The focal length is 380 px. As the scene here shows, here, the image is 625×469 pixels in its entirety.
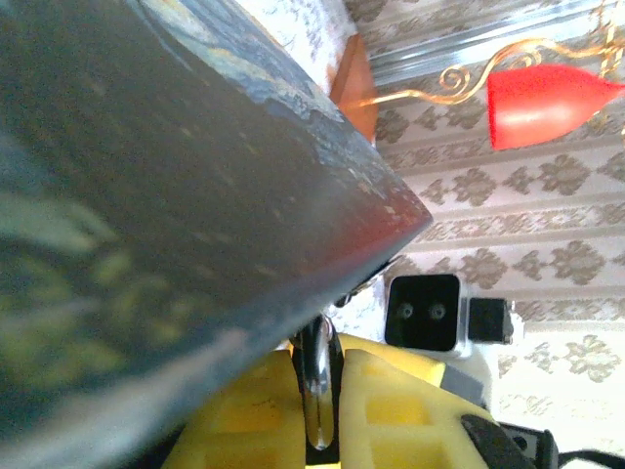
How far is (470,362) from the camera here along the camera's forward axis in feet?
0.608

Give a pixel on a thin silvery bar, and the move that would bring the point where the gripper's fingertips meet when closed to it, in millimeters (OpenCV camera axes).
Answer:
[316, 391], offset (-2, -6, -24)

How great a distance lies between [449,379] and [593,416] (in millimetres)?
569

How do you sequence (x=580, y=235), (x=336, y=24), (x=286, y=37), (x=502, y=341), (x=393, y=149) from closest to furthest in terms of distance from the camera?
(x=502, y=341)
(x=286, y=37)
(x=336, y=24)
(x=580, y=235)
(x=393, y=149)

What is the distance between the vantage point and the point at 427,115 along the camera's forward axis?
2.314 ft

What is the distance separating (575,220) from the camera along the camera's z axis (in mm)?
581

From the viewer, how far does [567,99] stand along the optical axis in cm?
36.6

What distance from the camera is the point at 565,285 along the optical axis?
22.42 inches

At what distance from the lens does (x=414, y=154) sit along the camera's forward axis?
0.704 metres

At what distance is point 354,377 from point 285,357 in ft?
0.059

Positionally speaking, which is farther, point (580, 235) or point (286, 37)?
point (580, 235)

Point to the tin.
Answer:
(146,195)

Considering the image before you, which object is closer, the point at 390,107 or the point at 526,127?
the point at 526,127

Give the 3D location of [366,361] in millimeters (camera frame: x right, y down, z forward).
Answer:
(11, 28, 85)

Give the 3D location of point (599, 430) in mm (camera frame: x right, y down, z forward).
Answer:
(394, 271, 524)

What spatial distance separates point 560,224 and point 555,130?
0.858 feet

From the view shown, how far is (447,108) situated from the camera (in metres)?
0.692

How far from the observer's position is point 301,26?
40.5 centimetres

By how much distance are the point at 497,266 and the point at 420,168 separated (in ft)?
0.711
